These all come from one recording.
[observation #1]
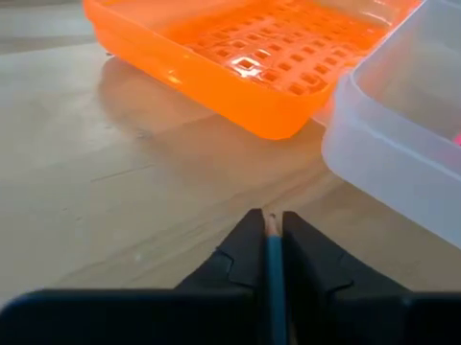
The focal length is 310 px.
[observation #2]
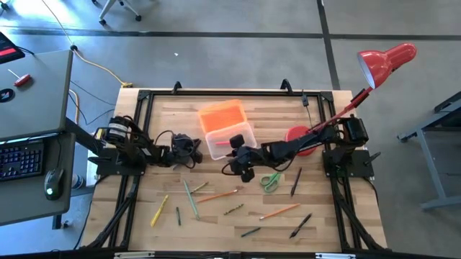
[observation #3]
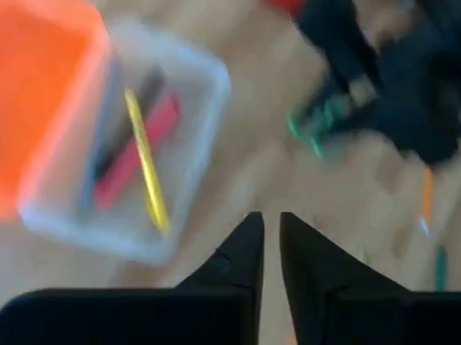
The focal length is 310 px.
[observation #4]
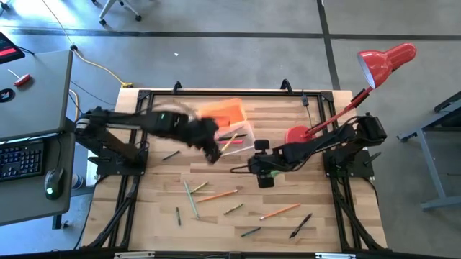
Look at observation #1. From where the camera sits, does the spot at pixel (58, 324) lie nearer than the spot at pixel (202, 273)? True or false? true
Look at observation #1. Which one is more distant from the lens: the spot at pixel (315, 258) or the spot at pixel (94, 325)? spot at pixel (315, 258)
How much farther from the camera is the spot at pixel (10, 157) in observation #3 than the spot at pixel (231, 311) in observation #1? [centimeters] 27
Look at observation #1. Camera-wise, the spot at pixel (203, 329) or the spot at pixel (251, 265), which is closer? spot at pixel (203, 329)
